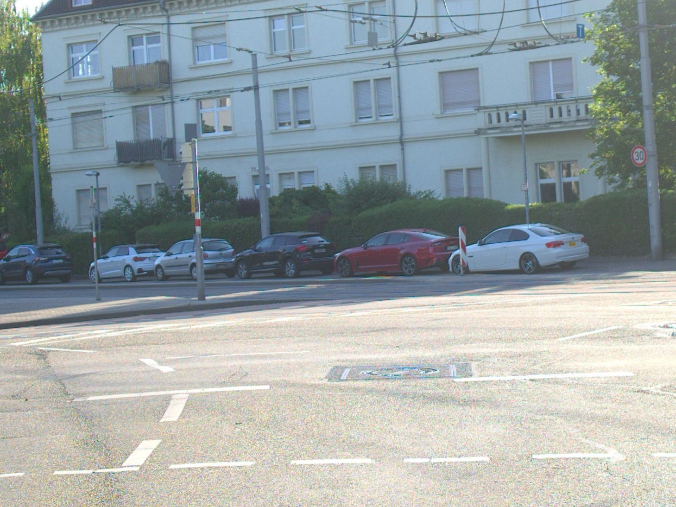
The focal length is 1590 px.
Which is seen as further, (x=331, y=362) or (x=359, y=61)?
(x=359, y=61)

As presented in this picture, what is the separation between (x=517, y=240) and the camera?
45.3 meters

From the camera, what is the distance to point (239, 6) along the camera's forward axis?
250ft

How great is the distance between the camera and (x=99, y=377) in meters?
15.1

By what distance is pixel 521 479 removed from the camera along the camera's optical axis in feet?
29.1

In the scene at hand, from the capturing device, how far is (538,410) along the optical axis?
11531mm

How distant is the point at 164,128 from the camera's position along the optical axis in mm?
79214

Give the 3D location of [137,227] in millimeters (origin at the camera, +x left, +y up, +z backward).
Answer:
(8595, 1088, -68251)

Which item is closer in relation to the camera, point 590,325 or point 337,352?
point 337,352

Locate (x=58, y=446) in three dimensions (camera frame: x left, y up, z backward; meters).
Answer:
(1.86, -1.28, -10.62)

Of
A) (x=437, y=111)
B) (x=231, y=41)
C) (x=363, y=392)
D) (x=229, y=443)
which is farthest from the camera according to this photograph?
(x=231, y=41)

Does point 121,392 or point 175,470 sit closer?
point 175,470

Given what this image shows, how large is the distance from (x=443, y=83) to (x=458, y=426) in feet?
199

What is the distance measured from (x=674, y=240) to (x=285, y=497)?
3772cm

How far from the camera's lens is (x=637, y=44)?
169 feet

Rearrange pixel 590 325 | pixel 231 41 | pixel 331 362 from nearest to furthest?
pixel 331 362 → pixel 590 325 → pixel 231 41

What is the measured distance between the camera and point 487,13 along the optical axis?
69.6 m

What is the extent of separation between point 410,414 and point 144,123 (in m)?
69.3

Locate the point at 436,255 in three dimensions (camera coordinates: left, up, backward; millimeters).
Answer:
(-2998, -64, -48383)

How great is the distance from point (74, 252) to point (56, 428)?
5553cm

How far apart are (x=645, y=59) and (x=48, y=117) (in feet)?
103

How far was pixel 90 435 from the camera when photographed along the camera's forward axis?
1121 centimetres

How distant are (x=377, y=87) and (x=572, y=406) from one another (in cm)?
6177
